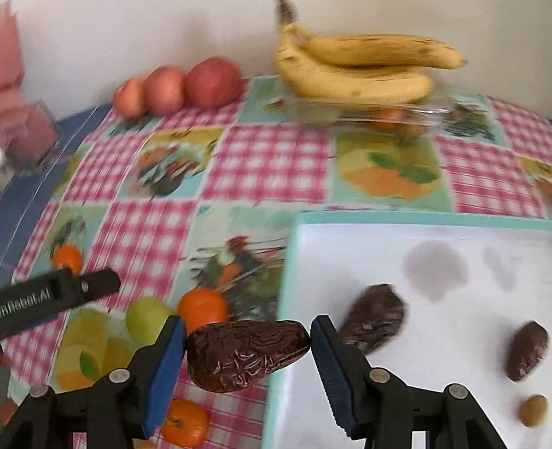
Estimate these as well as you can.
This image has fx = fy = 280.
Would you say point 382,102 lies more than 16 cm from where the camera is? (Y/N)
Y
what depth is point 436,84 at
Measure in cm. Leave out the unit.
24.3
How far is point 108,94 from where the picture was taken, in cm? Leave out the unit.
45.4
